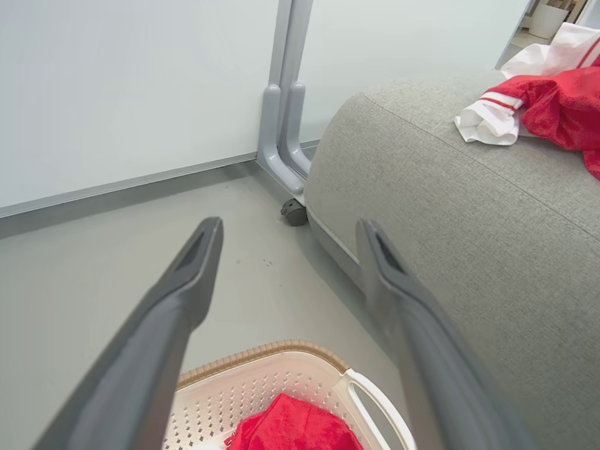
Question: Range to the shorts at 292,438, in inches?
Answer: The shorts at 292,438 lies at roughly 14.4 in from the camera.

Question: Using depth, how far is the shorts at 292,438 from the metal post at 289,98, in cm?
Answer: The distance separating the shorts at 292,438 and the metal post at 289,98 is roughly 62.4 cm.

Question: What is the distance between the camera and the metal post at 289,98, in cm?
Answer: Measured from the camera, the metal post at 289,98 is 72.3 cm away.

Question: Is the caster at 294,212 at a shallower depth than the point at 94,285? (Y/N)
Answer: N.

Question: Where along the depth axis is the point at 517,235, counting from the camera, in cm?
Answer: The depth of the point at 517,235 is 33.8 cm.

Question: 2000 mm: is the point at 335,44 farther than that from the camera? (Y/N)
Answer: N.

